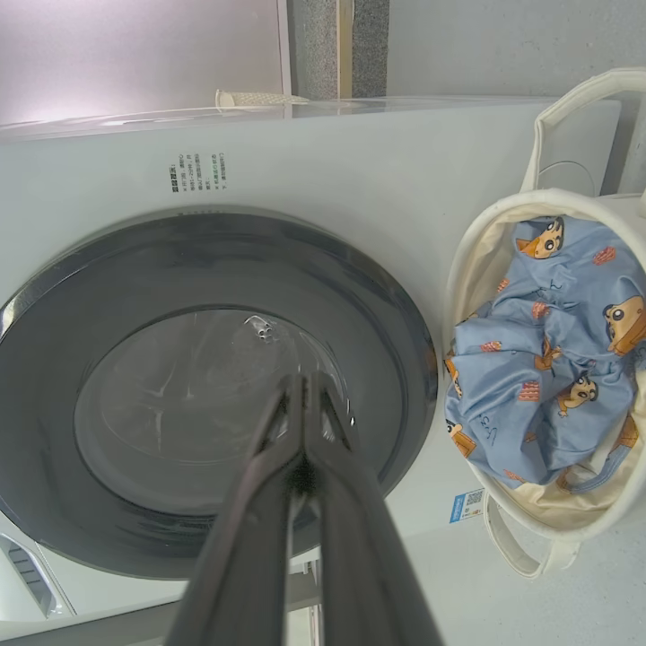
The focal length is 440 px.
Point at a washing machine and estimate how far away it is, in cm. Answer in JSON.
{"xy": [47, 290], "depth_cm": 34.8}
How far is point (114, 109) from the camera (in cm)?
120.0
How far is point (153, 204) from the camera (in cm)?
37.9
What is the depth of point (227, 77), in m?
1.242
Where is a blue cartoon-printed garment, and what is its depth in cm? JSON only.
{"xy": [554, 344], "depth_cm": 40.8}
